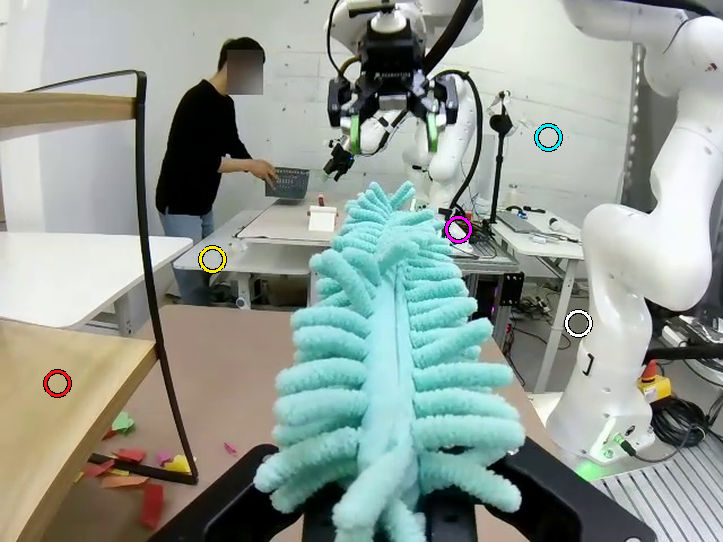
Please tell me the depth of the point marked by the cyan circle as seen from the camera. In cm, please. 295 cm
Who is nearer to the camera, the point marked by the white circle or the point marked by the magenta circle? The point marked by the magenta circle
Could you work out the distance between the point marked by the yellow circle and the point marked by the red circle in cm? 159 cm
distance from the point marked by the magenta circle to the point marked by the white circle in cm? 171 cm
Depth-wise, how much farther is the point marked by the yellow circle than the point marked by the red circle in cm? 150 cm
